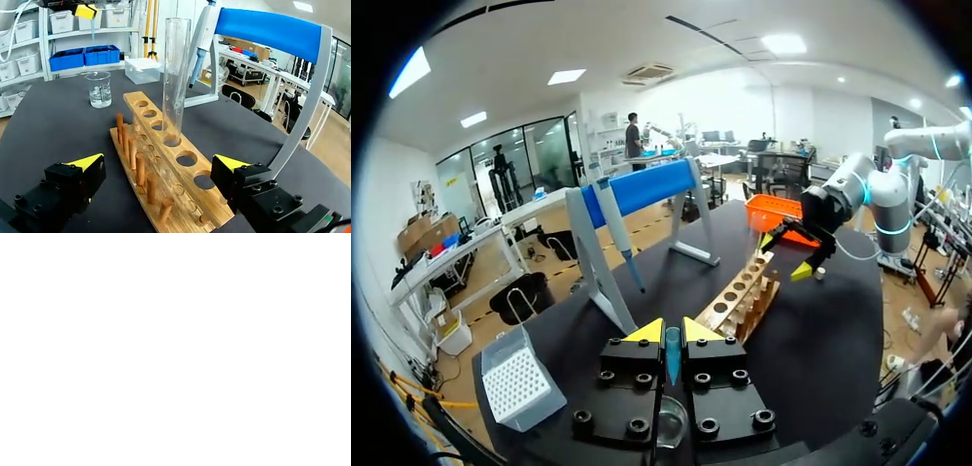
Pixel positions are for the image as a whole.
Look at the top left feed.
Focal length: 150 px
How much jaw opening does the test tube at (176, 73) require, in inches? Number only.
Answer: 0.8
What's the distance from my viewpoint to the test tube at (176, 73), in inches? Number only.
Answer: 4.8
